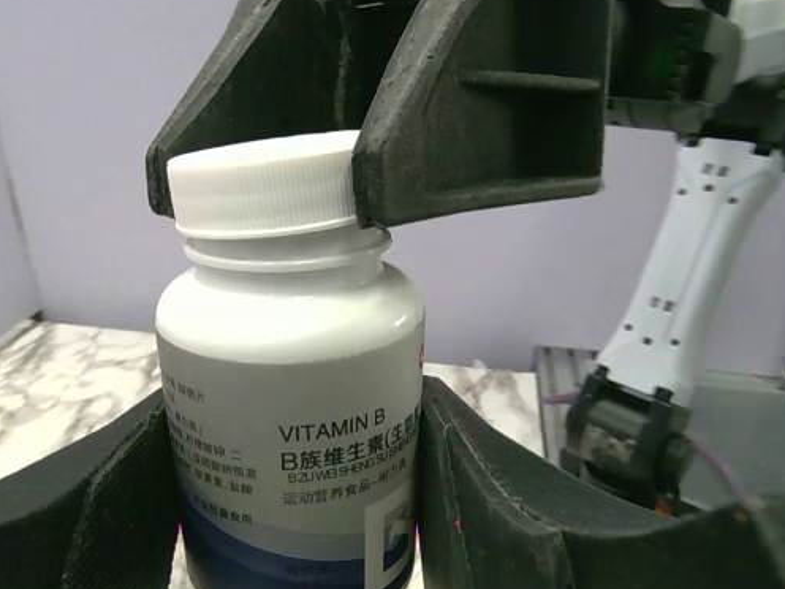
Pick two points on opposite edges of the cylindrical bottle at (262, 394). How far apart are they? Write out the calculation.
Physical size ≈ 4.6 cm
Opposite edges: (166, 407), (420, 375)
Size in the image = √((420 - 166)² + (407 - 375)²) = 256 px
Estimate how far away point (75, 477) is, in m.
0.086
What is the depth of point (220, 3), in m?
0.716
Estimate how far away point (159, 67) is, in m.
0.764
